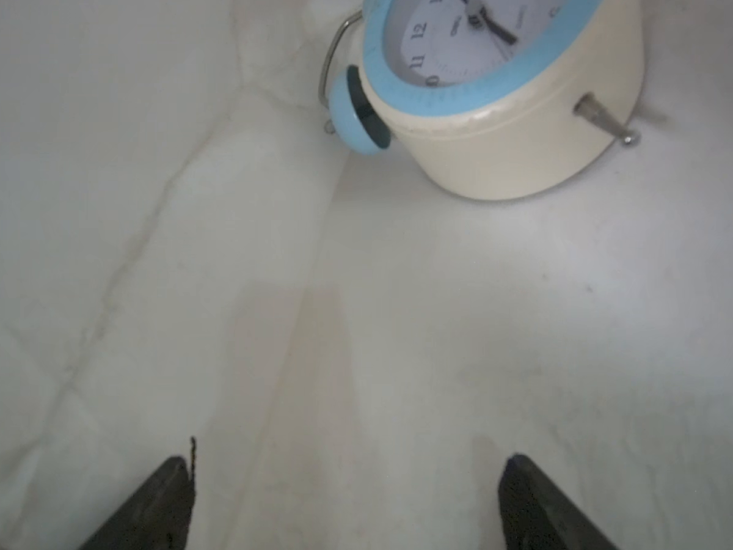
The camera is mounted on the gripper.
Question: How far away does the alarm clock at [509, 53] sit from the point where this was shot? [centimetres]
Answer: roughly 12.0 centimetres

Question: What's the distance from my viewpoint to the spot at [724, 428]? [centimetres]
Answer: roughly 10.5 centimetres

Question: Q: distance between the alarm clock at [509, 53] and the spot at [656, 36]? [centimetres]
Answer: roughly 5.7 centimetres

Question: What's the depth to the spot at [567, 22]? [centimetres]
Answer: roughly 10.7 centimetres

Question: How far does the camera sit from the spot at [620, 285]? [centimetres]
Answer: roughly 12.5 centimetres

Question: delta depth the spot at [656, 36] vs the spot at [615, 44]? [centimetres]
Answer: roughly 2.3 centimetres

